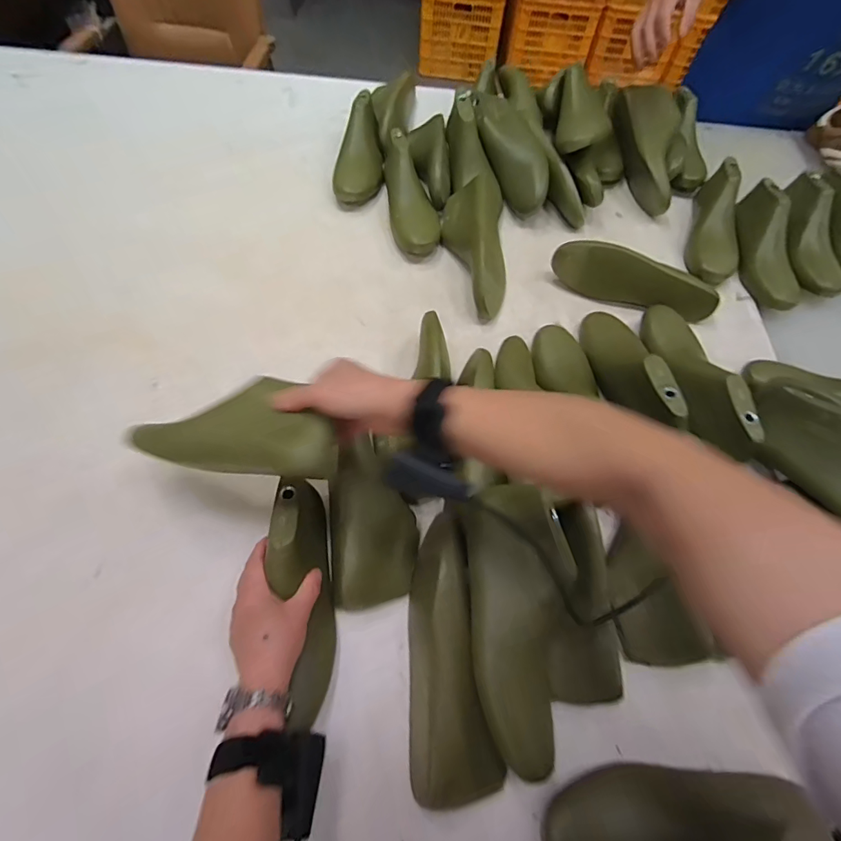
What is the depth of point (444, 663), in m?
0.409
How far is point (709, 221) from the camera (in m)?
0.712
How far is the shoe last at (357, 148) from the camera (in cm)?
81.2
